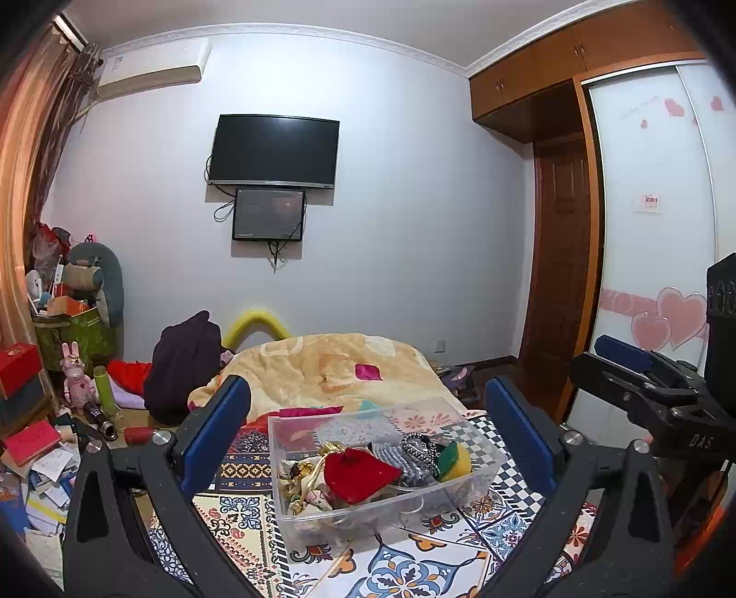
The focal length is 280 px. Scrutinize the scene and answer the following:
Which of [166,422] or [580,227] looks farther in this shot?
[580,227]

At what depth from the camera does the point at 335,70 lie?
1.423 m

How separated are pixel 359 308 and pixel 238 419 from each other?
168.9 cm

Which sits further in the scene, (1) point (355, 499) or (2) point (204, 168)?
(2) point (204, 168)

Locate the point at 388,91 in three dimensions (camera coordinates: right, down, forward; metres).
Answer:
(0.137, -1.415, 1.571)

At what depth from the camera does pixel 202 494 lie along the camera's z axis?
0.242 metres

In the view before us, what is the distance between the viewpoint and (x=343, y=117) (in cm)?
152.0

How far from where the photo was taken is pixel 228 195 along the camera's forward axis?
1.396m

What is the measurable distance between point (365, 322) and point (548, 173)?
1.983 meters

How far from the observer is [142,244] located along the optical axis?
4.100 ft

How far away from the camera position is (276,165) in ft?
4.560

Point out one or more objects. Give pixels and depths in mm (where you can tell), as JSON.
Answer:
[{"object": "TV", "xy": [274, 152], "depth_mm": 1369}, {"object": "dark garment", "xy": [184, 364], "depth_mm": 738}, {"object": "red velvet pouch", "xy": [357, 473], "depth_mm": 244}, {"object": "yellow-green sponge", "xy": [452, 456], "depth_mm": 286}, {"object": "clear plastic bin", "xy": [479, 479]}, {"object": "rumpled beige blanket", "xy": [330, 364], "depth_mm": 883}]

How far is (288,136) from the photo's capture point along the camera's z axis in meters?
1.375

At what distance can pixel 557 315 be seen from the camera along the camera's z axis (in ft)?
6.224

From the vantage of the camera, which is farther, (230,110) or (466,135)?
(466,135)

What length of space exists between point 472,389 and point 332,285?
1.118 meters

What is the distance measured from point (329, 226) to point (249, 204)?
49.2 cm

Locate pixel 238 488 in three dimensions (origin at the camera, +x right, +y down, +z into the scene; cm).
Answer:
(-16.5, 24.3, 27.1)
